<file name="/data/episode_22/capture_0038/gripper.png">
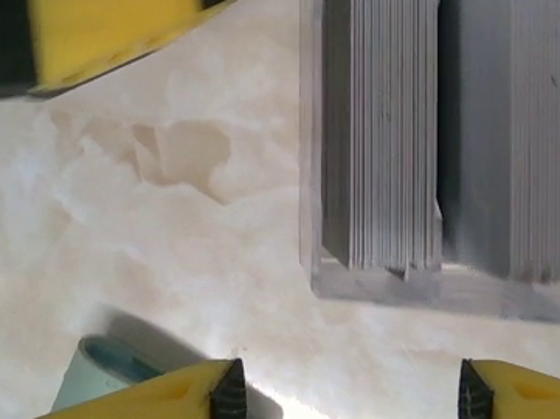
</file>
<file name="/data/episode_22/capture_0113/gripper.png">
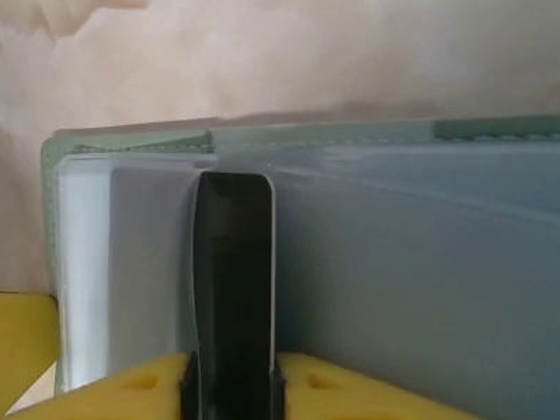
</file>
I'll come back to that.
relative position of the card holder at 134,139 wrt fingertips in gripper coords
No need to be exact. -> left: 1 inch / up: 1 inch / forward: 2 inches
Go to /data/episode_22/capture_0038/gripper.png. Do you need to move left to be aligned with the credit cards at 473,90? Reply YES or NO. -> NO
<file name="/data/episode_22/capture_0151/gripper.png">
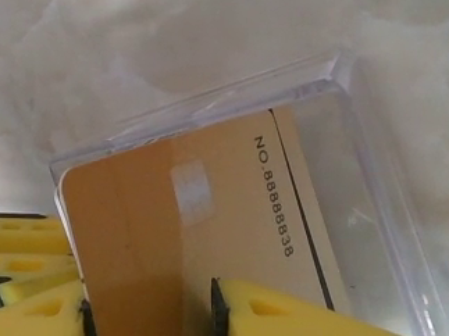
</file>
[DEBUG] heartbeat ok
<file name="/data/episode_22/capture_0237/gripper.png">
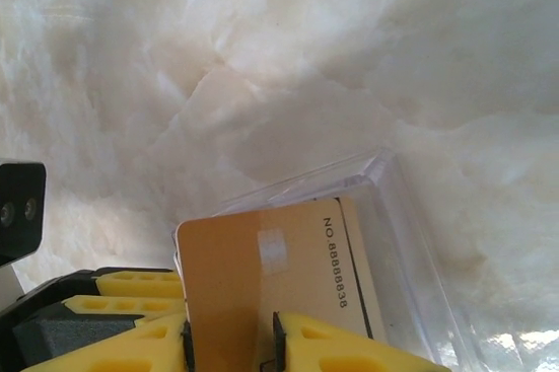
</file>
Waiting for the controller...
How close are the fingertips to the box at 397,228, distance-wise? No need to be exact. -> around 3 inches
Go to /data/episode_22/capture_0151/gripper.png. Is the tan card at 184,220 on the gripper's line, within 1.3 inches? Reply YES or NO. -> YES
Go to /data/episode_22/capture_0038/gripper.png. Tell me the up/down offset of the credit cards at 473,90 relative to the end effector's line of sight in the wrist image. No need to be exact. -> up: 1 inch
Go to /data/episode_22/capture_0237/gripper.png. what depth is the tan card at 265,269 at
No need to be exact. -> around 4 inches
